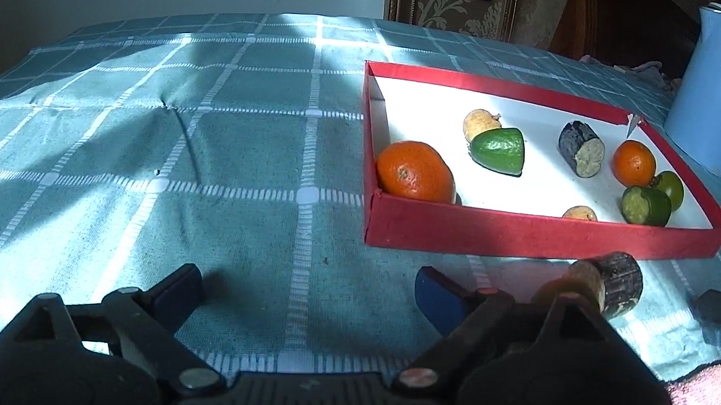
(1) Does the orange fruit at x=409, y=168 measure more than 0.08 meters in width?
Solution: no
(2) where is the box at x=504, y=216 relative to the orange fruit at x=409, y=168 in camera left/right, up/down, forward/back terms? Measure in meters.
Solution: 0.044 meters to the right, 0.022 meters down, 0.013 meters back
